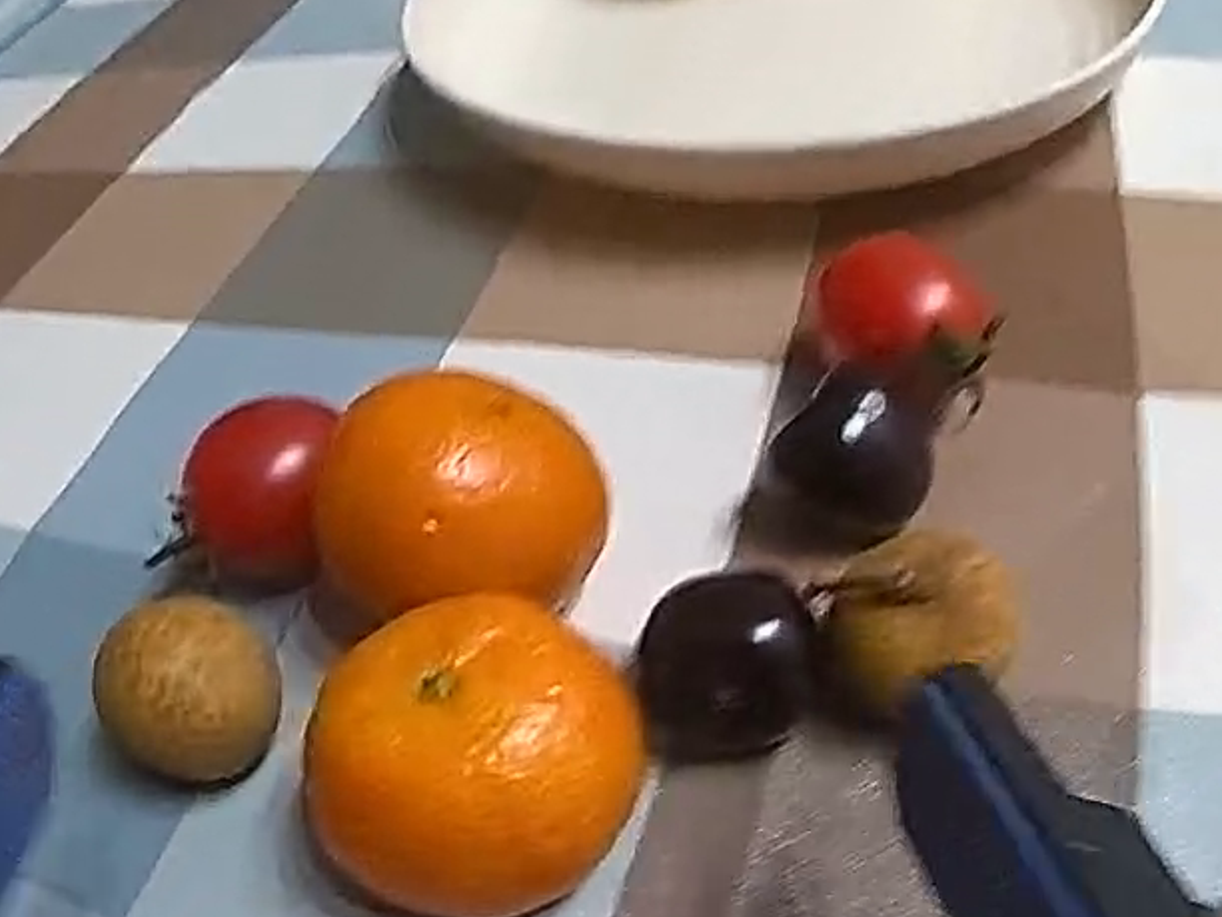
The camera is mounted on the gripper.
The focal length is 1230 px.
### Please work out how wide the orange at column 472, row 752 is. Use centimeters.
Somewhere near 3.9 cm.

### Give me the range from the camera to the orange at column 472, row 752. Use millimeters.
It's 133 mm away.

